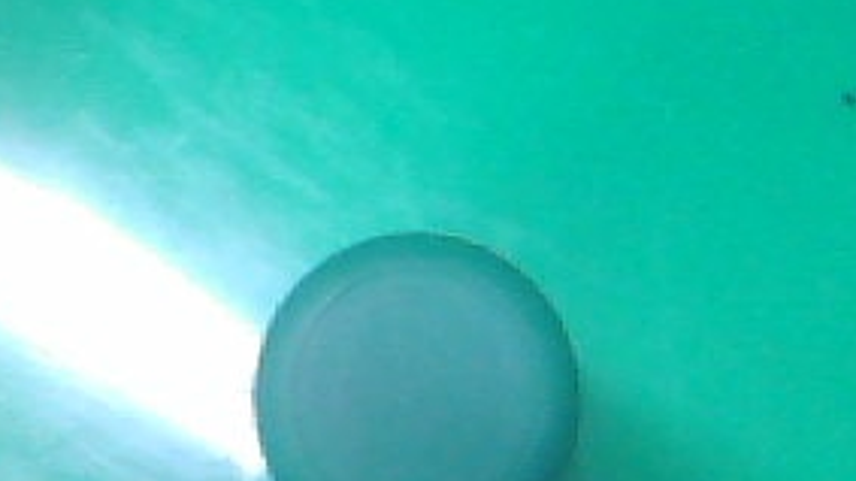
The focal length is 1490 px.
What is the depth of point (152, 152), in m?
0.26
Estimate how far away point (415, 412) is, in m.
0.17
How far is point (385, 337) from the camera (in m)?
0.17
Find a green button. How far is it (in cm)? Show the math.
Position in the image: (415, 391)
Endpoints: (255, 397), (576, 397)
Apparent span = 576 − 255 = 321 px
Physical span ≈ 3.8 cm
Depth = focal length × physical span ÷ apparent span = 1490 × 3.8 ÷ 321 = 17.6 cm
